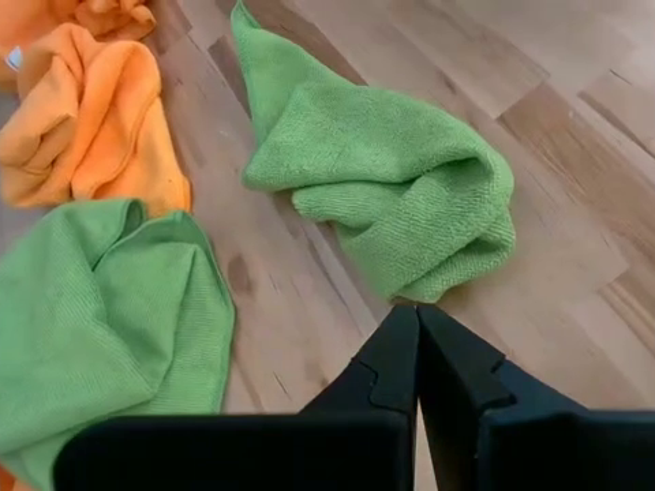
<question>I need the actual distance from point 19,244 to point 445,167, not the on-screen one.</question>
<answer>310 mm</answer>
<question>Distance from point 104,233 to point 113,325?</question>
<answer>76 mm</answer>
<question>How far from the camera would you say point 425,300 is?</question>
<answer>228 mm</answer>
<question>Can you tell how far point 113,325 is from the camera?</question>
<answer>296 mm</answer>
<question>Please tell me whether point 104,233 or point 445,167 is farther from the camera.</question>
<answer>Point 104,233</answer>
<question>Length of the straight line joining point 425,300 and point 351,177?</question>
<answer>85 mm</answer>
